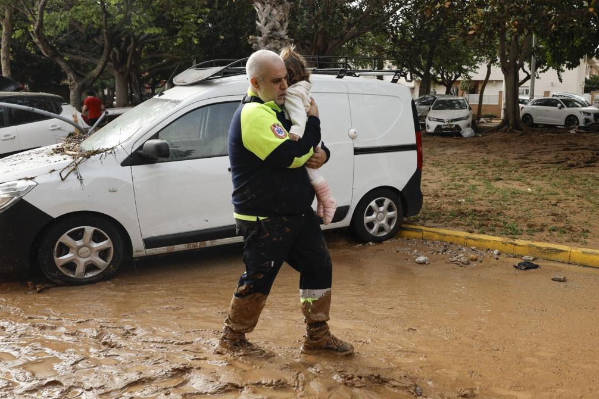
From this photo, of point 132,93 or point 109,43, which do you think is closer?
point 109,43

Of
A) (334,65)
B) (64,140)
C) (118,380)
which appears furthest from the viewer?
(334,65)

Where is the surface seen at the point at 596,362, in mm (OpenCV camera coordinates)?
(1839, 1013, 3719)

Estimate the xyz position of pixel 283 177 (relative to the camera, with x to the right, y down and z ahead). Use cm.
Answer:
(-9, -13, 339)

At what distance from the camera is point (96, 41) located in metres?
26.9

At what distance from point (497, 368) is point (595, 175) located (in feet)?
28.4

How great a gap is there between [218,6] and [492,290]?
19.6m

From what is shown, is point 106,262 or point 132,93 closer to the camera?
point 106,262

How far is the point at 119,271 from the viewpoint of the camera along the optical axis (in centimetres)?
573

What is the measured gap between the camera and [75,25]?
901 inches

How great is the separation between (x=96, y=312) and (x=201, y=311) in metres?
0.81

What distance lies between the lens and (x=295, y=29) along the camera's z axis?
18829 mm

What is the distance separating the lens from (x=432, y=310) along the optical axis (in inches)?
185

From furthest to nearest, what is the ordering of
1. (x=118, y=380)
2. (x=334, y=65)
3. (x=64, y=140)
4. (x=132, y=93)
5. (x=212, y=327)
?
1. (x=132, y=93)
2. (x=334, y=65)
3. (x=64, y=140)
4. (x=212, y=327)
5. (x=118, y=380)

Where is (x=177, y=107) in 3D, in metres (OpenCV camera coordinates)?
(-1.16, -0.88, 5.64)

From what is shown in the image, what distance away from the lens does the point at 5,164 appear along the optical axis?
554cm

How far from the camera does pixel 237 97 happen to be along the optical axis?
19.4 feet

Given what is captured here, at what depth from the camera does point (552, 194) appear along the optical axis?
29.8 feet

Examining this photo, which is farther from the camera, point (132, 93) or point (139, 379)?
point (132, 93)

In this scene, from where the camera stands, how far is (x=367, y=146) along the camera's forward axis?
6561mm

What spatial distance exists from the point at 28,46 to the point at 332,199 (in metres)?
25.8

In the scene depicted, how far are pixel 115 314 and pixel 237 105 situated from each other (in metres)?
2.41

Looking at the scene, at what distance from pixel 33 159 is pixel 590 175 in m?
9.56
